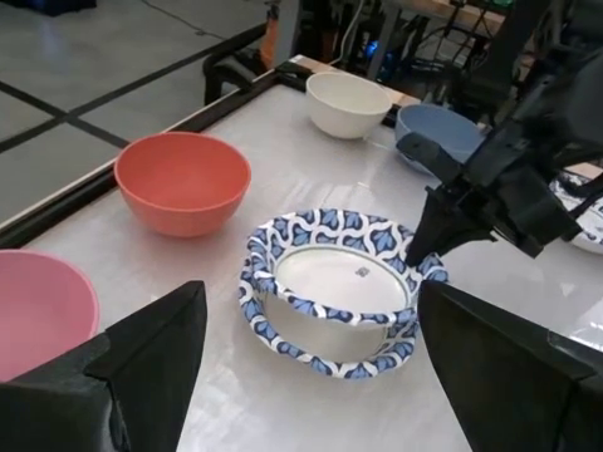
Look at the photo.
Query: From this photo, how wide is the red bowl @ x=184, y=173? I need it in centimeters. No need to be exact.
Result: Roughly 14 cm.
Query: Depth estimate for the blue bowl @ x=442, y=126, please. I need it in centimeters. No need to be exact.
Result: 74 cm.
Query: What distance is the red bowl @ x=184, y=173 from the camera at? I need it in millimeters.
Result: That's 521 mm.
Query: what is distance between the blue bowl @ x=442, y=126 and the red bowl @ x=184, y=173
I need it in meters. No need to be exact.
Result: It comes to 0.49 m.
